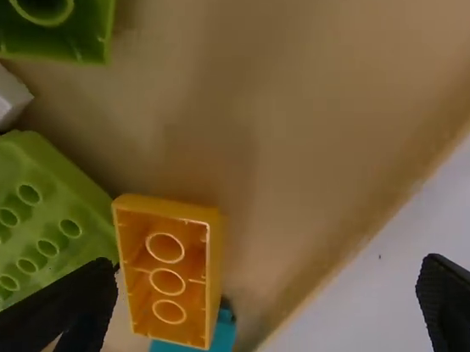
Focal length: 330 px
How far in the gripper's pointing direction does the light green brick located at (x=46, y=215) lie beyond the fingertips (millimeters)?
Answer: Something like 22 millimeters.
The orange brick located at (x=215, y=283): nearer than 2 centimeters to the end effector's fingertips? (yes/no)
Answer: no
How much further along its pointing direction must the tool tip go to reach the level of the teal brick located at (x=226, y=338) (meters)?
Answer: 0.020 meters ahead.
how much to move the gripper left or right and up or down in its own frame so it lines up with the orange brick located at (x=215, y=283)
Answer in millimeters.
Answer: Go 19 millimeters to the left and 22 millimeters down.
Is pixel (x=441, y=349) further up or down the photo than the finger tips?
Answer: Pixel (x=441, y=349) is further down in the photo.
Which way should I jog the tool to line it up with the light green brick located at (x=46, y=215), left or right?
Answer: Left!
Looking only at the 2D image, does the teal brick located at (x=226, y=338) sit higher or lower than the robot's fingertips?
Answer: In the 2D image, the teal brick located at (x=226, y=338) appears lower than the robot's fingertips.
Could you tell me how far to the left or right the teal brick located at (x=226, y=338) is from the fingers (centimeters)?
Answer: 1.7 centimeters to the left, roughly.
